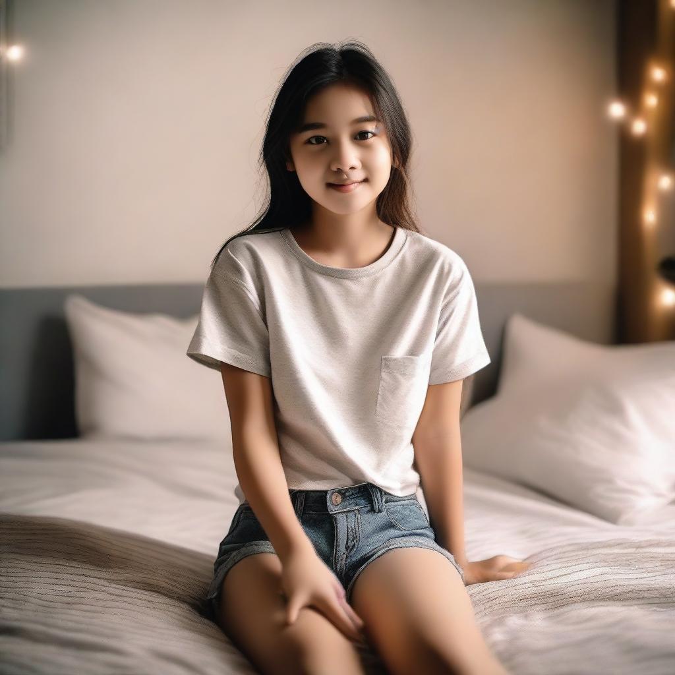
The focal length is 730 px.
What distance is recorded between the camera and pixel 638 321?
251 centimetres

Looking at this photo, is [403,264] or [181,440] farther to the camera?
[181,440]

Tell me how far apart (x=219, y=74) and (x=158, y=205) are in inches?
18.1

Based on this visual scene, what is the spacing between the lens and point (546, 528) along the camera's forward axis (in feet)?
4.72

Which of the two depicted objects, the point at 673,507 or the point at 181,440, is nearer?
the point at 673,507

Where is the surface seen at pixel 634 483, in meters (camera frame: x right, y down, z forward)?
(0.63, 0.31, 1.55)

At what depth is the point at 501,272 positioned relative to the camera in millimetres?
2570

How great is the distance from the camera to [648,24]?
240 centimetres

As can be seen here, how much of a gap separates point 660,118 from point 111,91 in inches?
68.2

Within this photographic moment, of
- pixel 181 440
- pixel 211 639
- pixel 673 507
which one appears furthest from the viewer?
pixel 181 440

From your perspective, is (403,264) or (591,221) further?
(591,221)

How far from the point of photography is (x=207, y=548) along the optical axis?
133 cm

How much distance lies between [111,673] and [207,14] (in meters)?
2.06

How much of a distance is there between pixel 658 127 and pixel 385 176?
168cm

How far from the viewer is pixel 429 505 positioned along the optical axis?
1.12 metres

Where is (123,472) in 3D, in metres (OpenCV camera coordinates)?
(-0.51, 0.32, 1.74)

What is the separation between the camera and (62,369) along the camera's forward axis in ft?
7.07

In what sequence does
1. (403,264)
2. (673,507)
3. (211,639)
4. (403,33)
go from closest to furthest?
(211,639) → (403,264) → (673,507) → (403,33)

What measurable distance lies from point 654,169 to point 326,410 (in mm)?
1839

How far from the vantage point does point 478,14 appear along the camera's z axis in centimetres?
246

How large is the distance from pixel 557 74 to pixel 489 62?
26 centimetres

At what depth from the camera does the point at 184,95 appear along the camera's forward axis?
230cm

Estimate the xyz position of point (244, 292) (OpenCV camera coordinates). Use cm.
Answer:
(-13, -6, 103)
